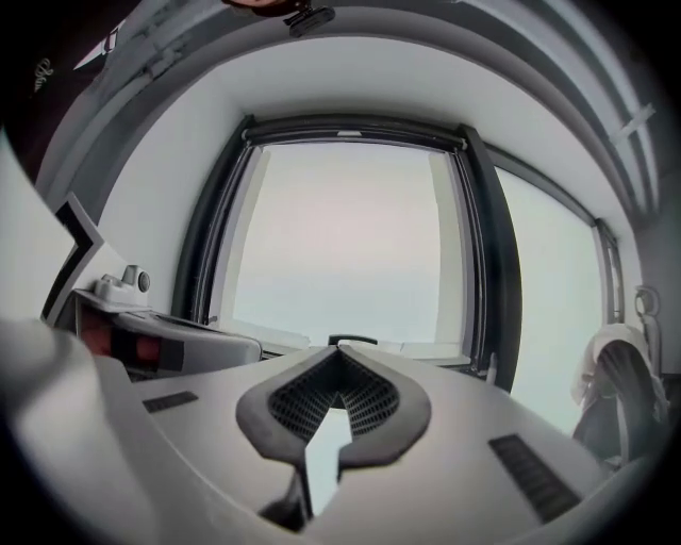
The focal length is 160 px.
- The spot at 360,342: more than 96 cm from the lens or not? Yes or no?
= No
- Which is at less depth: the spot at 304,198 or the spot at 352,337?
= spot at 352,337
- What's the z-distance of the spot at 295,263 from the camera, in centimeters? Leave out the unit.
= 45.1
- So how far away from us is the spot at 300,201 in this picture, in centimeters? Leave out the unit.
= 48.6
